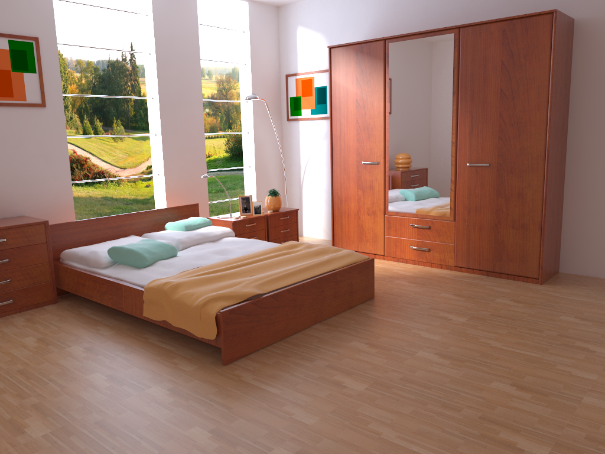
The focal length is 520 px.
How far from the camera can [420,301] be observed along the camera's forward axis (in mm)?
3696

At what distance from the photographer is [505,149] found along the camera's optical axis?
159 inches

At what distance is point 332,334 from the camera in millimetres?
3131

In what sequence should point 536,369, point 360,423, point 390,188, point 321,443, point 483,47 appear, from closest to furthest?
point 321,443 → point 360,423 → point 536,369 → point 483,47 → point 390,188

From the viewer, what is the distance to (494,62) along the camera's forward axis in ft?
13.1

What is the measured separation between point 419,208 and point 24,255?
3.12 meters

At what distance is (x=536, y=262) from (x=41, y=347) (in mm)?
3464

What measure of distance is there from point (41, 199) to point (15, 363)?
1.66 metres

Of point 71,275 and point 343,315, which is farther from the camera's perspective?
point 71,275

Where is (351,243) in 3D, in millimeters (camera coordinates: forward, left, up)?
(5127, -477, -159)

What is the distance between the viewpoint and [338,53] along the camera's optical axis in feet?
16.0

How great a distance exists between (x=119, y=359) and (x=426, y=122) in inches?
119

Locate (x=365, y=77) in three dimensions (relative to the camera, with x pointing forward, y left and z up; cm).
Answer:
(474, -57, 135)

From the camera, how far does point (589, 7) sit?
392 cm

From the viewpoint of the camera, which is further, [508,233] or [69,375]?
[508,233]

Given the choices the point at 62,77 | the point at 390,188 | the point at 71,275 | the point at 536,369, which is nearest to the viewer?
the point at 536,369

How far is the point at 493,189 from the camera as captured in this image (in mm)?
4130

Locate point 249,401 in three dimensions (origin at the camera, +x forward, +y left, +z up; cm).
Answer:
(236, 24, -79)

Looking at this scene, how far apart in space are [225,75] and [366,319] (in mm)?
5116

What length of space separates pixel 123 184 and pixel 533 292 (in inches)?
202

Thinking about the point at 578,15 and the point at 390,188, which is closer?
the point at 578,15

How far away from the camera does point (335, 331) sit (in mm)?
3167

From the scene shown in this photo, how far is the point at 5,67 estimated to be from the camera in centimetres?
383
